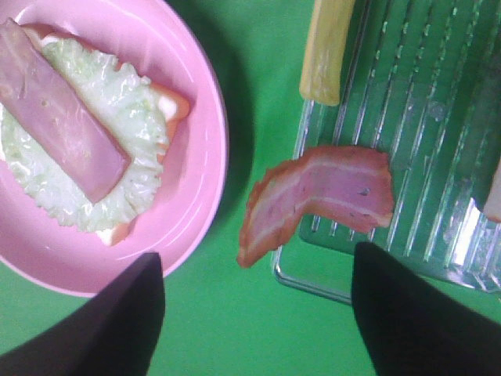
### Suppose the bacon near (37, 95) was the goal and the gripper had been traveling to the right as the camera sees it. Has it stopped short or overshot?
overshot

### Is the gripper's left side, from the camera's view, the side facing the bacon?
yes

